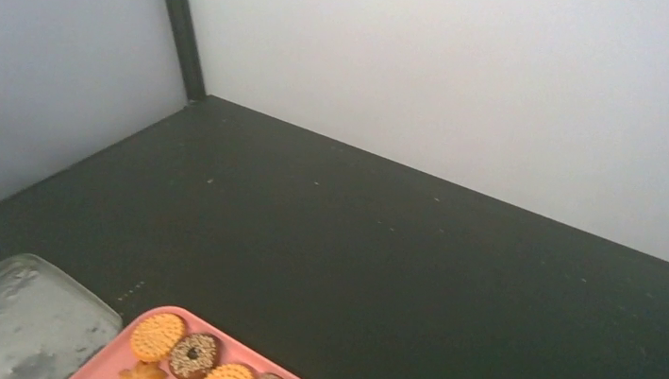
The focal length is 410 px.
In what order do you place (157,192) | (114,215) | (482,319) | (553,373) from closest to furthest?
(553,373) < (482,319) < (114,215) < (157,192)

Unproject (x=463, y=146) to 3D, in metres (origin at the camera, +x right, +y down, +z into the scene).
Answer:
(0.187, -0.061, 0.582)

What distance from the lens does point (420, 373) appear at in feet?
1.228

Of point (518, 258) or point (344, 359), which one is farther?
point (518, 258)

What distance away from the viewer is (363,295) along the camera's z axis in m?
0.444

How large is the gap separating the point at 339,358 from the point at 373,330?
0.046 meters

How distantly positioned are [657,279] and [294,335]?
0.431m

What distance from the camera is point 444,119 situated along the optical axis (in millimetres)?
576

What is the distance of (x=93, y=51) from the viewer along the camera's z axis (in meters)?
0.659

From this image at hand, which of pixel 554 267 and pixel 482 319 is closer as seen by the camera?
pixel 482 319

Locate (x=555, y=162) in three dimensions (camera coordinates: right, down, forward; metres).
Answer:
(0.288, -0.036, 0.518)

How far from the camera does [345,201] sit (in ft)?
1.856

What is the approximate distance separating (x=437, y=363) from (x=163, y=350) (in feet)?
0.840

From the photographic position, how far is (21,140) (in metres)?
0.614

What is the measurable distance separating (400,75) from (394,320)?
0.339m

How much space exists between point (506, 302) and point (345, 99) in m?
0.384

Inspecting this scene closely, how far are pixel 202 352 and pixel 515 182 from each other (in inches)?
17.78

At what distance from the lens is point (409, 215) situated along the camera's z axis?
54.6cm

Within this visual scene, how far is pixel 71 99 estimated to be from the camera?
654mm

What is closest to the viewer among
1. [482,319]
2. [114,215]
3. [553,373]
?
[553,373]

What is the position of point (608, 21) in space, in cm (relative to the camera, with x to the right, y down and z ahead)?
(28.5, -17.5, 41.2)

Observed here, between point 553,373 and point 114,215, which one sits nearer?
point 553,373

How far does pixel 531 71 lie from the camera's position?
47.8cm
